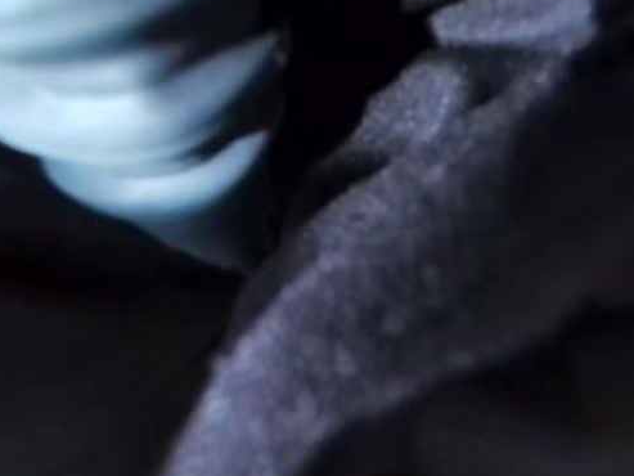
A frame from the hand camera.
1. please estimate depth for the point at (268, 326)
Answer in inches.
Looks like 3.1 inches.
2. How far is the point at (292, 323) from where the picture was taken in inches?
3.1 inches, roughly.
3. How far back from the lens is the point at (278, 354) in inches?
Looks like 3.3 inches.
